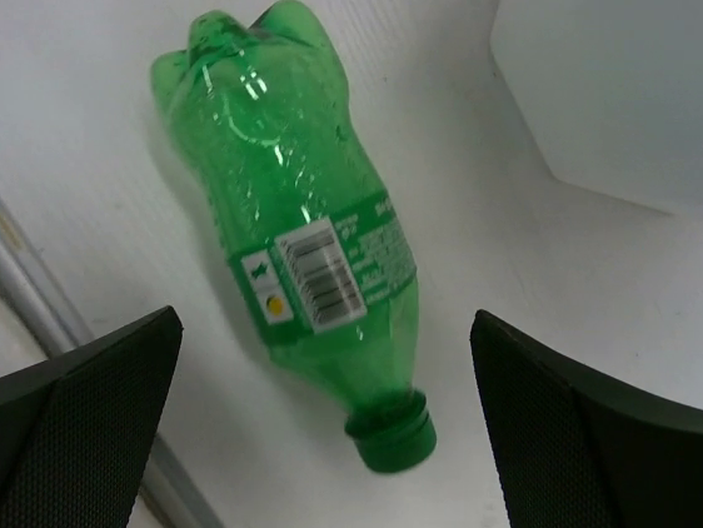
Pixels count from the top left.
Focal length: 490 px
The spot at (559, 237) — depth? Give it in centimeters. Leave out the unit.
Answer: 21.1
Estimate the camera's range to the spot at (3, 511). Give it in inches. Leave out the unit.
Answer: 2.9
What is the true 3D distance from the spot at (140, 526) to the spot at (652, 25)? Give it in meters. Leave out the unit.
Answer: 0.245
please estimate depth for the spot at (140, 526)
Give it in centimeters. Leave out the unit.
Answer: 20.0
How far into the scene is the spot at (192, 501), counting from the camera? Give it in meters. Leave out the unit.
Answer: 0.205
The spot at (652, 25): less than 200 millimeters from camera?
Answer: yes
